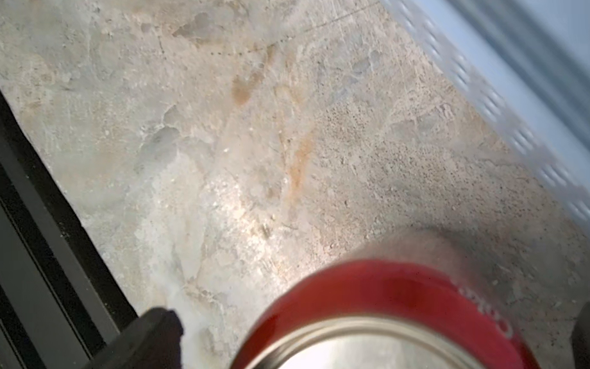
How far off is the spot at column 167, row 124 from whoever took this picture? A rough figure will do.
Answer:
0.22 meters
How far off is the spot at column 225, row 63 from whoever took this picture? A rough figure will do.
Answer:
0.21 meters
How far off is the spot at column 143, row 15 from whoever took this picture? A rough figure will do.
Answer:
0.23 meters
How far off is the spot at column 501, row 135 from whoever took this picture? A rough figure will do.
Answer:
0.16 meters
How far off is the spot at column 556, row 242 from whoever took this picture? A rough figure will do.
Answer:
0.16 meters
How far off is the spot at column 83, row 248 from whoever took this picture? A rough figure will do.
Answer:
0.23 meters
